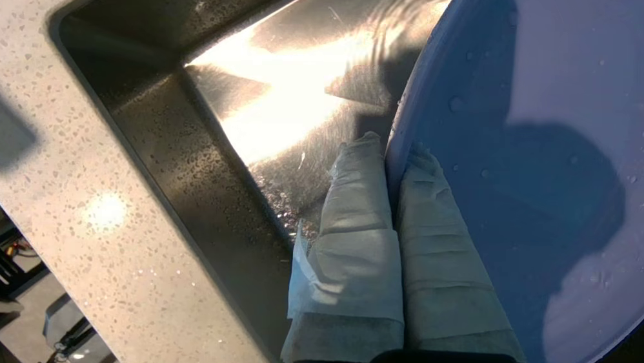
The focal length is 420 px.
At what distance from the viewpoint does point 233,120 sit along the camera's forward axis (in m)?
0.526

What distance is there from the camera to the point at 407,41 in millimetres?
509

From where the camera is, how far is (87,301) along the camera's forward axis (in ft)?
1.077

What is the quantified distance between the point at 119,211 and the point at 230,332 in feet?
0.412

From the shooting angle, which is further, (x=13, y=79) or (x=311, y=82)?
(x=311, y=82)

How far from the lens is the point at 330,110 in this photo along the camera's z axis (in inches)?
20.70

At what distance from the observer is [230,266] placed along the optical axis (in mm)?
361

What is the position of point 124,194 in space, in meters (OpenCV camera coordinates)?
(-0.145, 0.010, 0.314)

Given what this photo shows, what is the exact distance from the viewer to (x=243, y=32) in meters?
0.508

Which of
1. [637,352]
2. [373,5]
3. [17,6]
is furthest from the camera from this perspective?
[373,5]

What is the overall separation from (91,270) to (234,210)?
0.506 ft

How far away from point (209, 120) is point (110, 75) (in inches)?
6.94

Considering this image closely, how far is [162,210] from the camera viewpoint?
317 millimetres

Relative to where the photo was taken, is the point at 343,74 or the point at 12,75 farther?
the point at 343,74

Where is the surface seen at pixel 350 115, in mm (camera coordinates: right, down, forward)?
(36, -83, 527)

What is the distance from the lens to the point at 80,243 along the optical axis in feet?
1.049

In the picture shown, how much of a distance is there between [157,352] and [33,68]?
0.752ft
